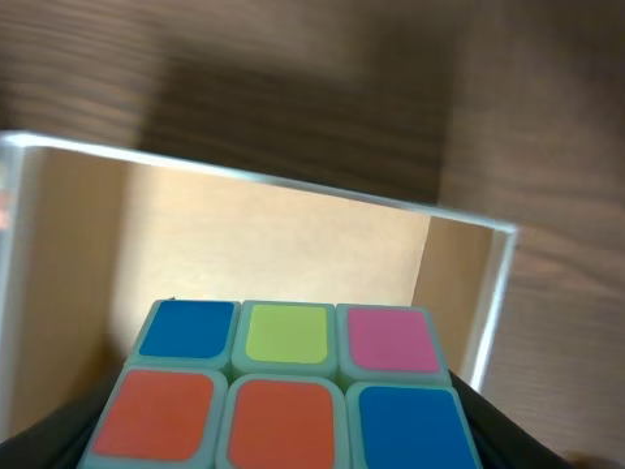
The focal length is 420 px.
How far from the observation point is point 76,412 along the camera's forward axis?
0.062 metres

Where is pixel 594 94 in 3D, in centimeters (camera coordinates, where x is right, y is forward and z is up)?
(15.1, 23.6, 7.5)

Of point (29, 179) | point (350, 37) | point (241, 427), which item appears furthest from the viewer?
point (350, 37)

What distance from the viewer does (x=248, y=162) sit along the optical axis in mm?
243

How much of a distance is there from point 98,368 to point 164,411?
0.227 metres

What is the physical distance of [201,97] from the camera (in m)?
0.239

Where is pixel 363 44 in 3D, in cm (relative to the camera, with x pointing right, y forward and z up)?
(2.8, 23.4, 10.4)

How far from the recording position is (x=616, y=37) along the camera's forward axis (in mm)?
232

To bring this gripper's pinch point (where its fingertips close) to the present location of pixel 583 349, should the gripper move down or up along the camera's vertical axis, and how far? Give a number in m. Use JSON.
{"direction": "down", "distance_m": 0.032}

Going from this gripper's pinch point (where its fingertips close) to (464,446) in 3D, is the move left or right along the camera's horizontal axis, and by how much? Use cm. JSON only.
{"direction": "right", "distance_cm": 2.8}

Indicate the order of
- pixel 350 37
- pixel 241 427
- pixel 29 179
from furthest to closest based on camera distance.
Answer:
pixel 350 37 → pixel 29 179 → pixel 241 427

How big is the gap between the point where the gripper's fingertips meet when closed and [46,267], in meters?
0.136

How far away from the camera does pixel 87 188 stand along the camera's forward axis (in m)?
0.198

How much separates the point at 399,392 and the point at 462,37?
22.3 centimetres

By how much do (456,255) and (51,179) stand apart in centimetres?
18.3

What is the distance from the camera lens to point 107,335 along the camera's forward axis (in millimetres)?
257

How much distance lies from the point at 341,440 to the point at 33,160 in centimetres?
15.2

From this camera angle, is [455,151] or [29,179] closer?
[29,179]

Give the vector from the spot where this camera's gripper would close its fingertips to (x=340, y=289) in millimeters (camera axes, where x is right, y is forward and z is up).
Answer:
(23, 155, 2)

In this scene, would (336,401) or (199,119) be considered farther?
(199,119)

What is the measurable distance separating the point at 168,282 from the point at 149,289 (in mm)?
14

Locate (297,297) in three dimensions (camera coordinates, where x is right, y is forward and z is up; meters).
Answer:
(-0.009, 0.252, -0.037)

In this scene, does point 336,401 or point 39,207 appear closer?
point 336,401

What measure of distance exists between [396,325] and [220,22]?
0.710 feet

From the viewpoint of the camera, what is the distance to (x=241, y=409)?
6.3cm

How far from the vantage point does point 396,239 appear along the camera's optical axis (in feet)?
0.808

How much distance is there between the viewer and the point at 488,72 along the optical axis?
235 millimetres
